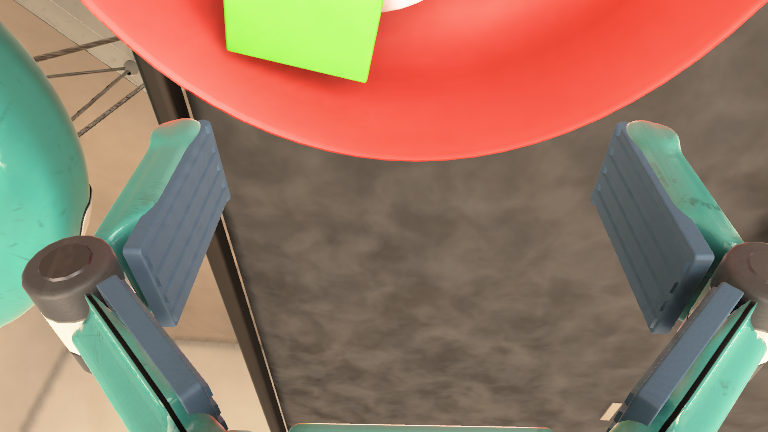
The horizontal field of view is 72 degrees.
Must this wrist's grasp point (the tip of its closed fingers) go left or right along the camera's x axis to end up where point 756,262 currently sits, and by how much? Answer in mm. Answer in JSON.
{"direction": "right", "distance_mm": 57}

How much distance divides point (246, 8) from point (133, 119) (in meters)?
1.286

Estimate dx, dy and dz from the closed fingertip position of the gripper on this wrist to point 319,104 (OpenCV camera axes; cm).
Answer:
(-3.9, -4.2, 13.2)

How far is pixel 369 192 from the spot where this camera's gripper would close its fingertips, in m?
0.275

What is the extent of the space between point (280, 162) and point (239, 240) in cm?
10.5

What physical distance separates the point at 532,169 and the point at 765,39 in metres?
0.152

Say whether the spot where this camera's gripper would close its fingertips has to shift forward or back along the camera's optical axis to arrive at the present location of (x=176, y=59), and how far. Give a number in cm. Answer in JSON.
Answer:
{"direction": "forward", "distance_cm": 10.3}

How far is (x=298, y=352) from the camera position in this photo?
601mm

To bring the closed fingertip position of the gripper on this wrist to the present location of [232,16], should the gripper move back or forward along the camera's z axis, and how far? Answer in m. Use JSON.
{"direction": "forward", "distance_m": 0.099}

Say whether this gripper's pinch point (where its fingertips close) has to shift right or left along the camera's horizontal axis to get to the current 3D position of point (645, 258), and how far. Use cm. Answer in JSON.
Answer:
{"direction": "right", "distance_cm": 4.8}

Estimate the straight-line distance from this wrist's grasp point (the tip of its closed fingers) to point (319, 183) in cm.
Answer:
27.6

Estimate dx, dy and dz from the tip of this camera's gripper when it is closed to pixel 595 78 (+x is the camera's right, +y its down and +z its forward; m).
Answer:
(0.090, -0.048, 0.107)

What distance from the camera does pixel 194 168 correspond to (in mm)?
118

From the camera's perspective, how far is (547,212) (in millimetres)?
413

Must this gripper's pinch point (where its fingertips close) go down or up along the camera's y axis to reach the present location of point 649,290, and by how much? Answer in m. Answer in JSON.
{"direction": "down", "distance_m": 0.030}

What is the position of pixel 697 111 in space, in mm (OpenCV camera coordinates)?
(200, -67, 338)

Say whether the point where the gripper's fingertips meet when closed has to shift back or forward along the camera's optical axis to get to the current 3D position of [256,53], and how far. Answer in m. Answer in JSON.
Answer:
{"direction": "forward", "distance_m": 0.114}

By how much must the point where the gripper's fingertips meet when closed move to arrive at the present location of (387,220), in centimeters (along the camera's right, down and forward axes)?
(-0.4, 1.8, 29.6)

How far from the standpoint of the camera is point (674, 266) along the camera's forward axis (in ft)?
0.330

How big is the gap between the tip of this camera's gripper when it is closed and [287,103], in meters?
0.144
